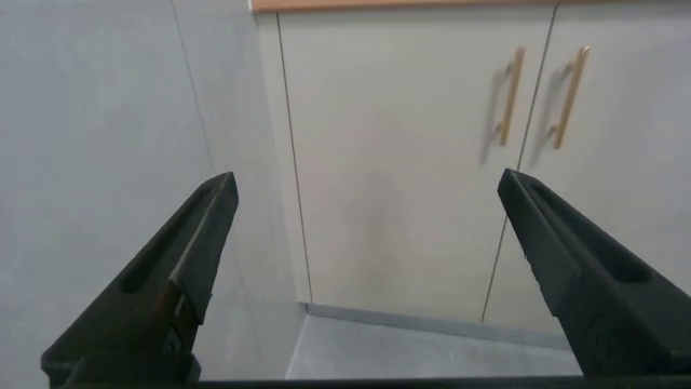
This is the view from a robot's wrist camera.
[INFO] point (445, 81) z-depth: 0.556 metres
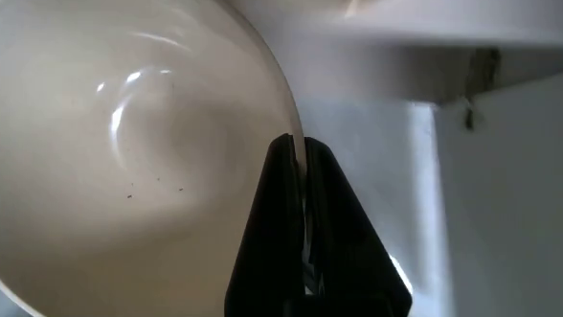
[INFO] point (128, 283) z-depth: 0.157 metres
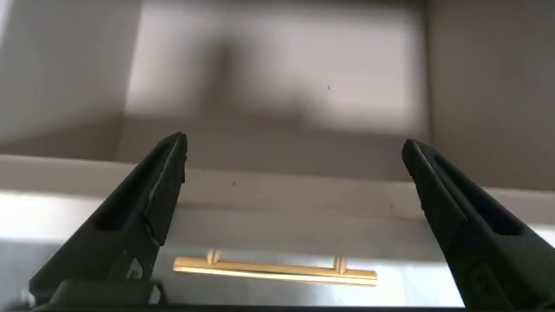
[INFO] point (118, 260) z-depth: 0.073 metres
